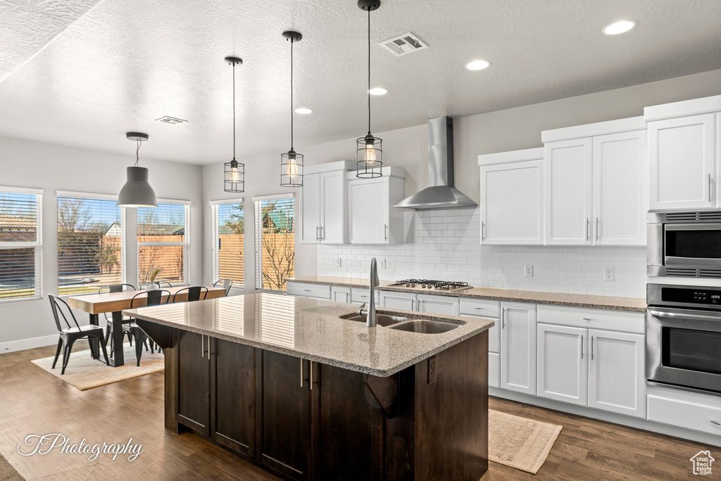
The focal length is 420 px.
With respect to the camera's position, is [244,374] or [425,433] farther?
[244,374]

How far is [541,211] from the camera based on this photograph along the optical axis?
12.8ft

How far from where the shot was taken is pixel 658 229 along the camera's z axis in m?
3.16

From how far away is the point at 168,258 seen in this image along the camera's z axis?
7.26 metres

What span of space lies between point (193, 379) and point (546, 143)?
3.51 meters

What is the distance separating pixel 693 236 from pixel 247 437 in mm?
3342

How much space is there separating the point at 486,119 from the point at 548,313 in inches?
84.9

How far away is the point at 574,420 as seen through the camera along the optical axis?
3.44 metres

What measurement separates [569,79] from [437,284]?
2.27 metres

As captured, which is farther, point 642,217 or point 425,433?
point 642,217

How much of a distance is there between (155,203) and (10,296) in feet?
7.30

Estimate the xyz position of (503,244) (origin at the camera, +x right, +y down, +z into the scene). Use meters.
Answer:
(1.44, 0.04, 4.24)

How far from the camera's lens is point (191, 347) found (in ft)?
10.00

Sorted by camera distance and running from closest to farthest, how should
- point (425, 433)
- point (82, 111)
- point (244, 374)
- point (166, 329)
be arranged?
point (425, 433) → point (244, 374) → point (166, 329) → point (82, 111)

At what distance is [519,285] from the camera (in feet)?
14.2

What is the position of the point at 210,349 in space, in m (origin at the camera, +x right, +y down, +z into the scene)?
(-1.02, 0.74, 2.88)

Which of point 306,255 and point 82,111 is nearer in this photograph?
point 82,111

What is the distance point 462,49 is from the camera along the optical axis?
9.82 feet

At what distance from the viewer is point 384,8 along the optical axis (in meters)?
2.44

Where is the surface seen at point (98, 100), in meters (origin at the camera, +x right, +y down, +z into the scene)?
(-2.49, -1.33, 4.03)

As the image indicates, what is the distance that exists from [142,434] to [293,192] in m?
3.89

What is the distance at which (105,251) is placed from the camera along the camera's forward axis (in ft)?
21.1

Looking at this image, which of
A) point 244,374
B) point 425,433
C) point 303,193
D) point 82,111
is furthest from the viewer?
point 303,193
